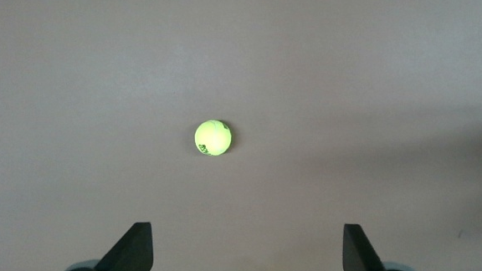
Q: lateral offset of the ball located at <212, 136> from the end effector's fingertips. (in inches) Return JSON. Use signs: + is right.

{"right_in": -3.6}

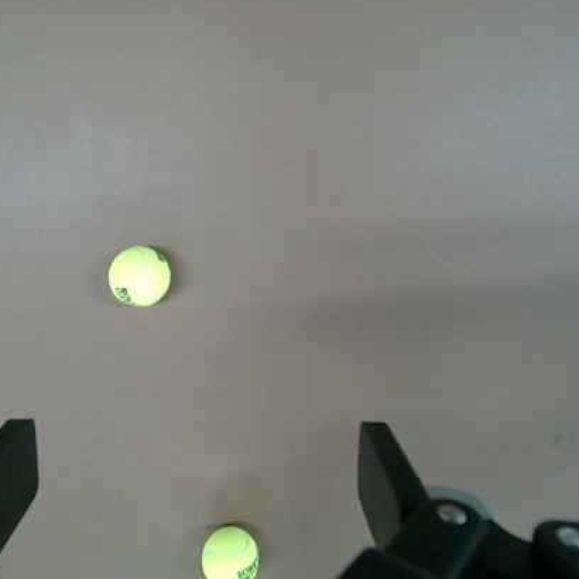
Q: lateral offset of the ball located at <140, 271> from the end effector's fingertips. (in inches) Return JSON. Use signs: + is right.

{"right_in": -3.5}

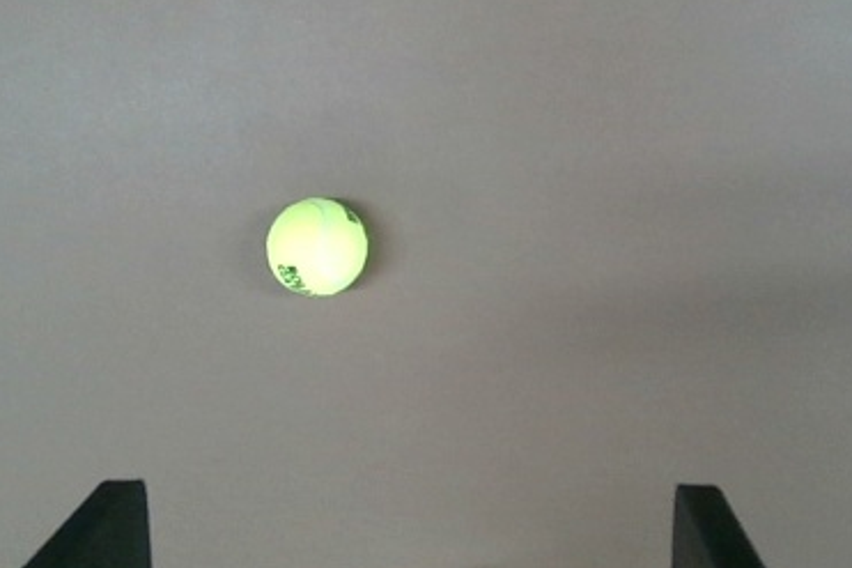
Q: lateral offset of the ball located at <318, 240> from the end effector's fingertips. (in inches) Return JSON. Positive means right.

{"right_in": -3.5}

